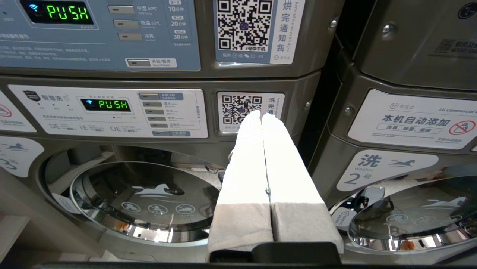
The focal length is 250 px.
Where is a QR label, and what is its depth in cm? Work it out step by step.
Position in the image: (237, 103)
Opposite edges: (218, 111), (281, 111)
Span in the image = 281 - 218 = 63 px
Real span ≈ 9.8 cm
Depth = focal length × real span / span in the image = 250 × 9.8 / 63 = 38.9 cm
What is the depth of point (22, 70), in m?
0.328
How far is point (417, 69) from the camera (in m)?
0.312
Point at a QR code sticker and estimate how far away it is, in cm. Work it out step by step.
Position in the image: (244, 15)
Opposite edges: (217, 25), (270, 25)
Span in the image = 270 - 217 = 53 px
Real span ≈ 6.1 cm
Depth = focal length × real span / span in the image = 250 × 6.1 / 53 = 28.8 cm
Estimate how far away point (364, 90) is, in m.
0.362
